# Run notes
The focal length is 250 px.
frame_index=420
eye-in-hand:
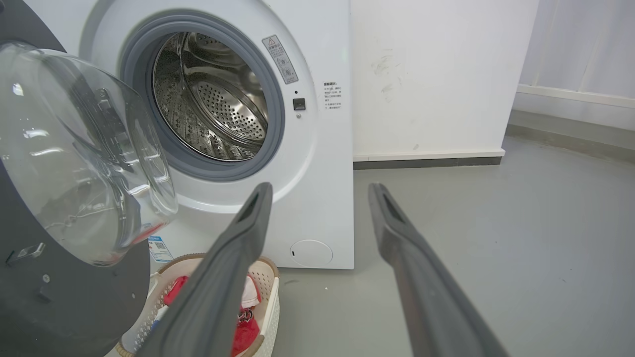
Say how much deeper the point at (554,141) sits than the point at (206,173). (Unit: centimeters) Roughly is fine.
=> 67cm
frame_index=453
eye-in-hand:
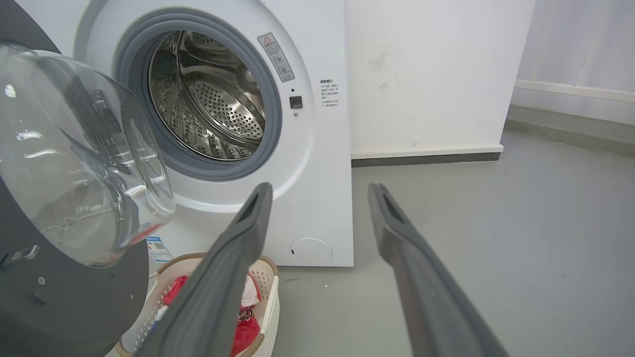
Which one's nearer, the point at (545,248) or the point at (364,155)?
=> The point at (545,248)
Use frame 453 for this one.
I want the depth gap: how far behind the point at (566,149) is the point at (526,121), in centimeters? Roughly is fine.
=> 24cm
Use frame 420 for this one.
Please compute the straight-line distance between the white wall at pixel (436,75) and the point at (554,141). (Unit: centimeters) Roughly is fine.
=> 87cm
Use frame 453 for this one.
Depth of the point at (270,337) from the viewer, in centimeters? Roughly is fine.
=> 47cm
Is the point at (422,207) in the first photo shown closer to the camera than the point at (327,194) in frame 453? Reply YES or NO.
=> NO
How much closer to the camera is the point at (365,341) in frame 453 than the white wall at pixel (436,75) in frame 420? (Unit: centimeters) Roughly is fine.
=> 40cm
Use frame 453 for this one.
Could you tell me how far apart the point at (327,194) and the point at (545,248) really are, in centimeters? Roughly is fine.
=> 68cm
